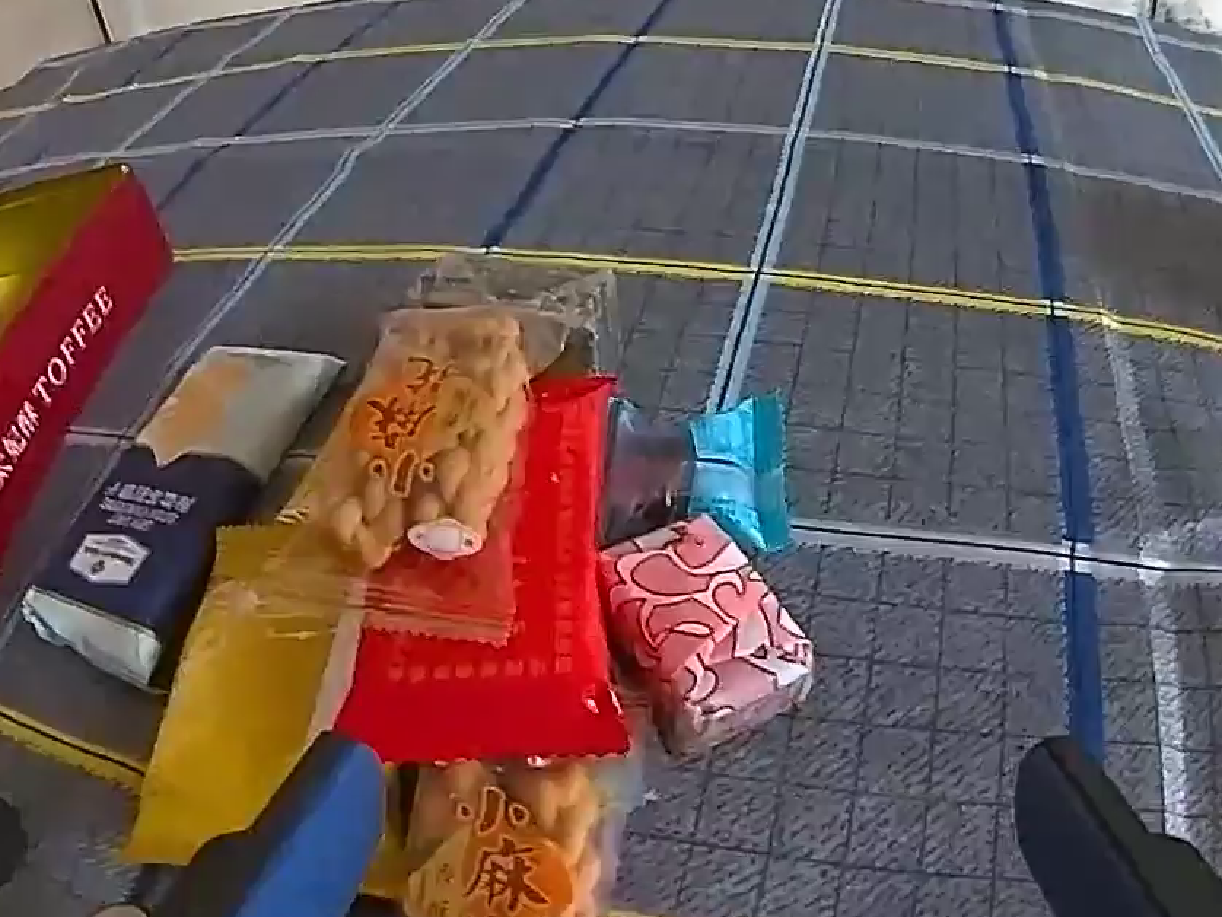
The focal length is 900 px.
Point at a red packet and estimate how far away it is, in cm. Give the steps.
Pixel: (699, 623)
Edge pixels: (656, 529), (755, 728)
Apparent size = sqrt((755 - 656)^2 + (728 - 529)^2) = 222 px
True size: about 5.0 cm
Distance from the camera = focal length * true size / apparent size = 900 * 5.0 / 222 = 20.3 cm
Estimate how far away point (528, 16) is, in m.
0.501
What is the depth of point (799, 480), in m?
0.243
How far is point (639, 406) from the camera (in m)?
0.266
